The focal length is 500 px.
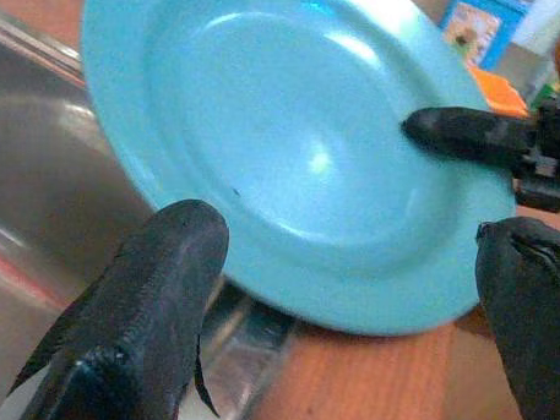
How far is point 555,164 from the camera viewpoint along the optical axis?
260mm

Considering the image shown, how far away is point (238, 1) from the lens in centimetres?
26.0

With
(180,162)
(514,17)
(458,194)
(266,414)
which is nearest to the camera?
(266,414)

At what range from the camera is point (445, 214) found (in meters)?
0.25

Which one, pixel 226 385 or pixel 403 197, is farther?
pixel 403 197

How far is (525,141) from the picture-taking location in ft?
0.85

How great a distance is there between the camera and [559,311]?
0.07m

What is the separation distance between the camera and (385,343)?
194mm

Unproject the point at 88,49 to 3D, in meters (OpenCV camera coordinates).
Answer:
(-0.069, -0.058, 0.181)

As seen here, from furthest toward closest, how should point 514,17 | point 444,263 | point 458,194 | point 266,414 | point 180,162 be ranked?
point 514,17, point 458,194, point 444,263, point 180,162, point 266,414

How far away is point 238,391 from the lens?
153 millimetres

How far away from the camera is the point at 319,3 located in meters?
0.29

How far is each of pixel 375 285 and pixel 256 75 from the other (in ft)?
0.40

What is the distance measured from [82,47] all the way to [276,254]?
0.10 meters

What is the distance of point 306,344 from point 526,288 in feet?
0.36

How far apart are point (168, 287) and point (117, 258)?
0.01 meters

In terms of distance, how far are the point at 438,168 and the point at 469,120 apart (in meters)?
0.03

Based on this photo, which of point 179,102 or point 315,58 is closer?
point 179,102

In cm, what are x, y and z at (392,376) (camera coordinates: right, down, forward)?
(4.2, 6.2, 18.3)

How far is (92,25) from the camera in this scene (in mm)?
188

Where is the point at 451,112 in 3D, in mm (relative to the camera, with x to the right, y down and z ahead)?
(97, -55, 275)

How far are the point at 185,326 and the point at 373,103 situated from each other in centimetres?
23.2

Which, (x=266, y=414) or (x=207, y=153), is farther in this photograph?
(x=207, y=153)
